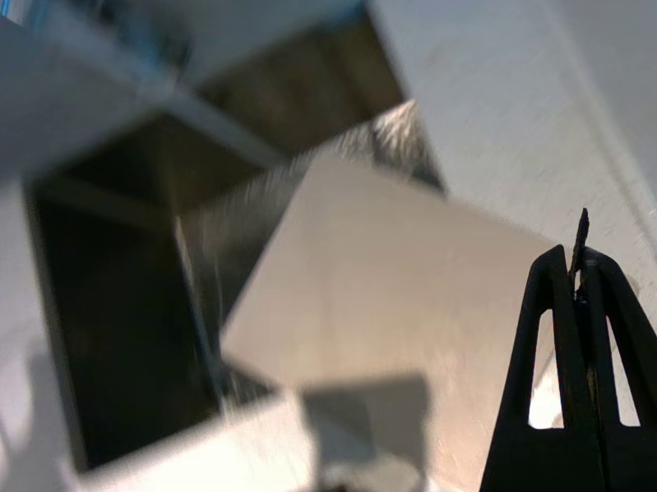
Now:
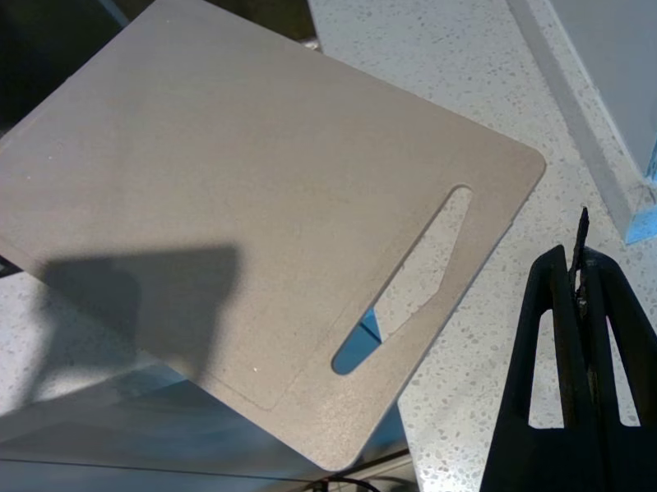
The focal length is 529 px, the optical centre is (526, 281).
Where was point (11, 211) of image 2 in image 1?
[268, 352]
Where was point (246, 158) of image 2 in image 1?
[413, 298]
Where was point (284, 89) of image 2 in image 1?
[427, 235]
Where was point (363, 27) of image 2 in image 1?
[475, 167]
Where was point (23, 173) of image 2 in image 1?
[266, 322]
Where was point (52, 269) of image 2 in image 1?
[307, 399]
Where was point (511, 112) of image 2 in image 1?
[606, 239]
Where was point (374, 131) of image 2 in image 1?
[502, 267]
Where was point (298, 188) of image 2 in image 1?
[455, 321]
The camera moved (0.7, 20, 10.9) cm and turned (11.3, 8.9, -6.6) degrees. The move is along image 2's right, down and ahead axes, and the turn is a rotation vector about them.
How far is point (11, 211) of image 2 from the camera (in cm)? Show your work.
Match in image 1: (268, 352)
Lens distortion: too large to triangulate
Depth by eye ≈ 39.4 cm
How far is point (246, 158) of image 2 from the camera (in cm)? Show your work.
Match in image 1: (413, 298)
Lens distortion: small
With the camera's turn undone = (413, 298) rotated by (-11.3, -8.9, 6.6) degrees = (312, 389)
Shift in y = 389 - 158 = 231 px
Pixels from centre = 389 - 281 = 108 px
Depth = (focal length · move down - pixels from centre · move ahead) / shift = (529 · 20 - 108 · 10.9) / 231 = (10580 - 1177.2) / 231 = 9402.8 / 231 = 40.7 cm
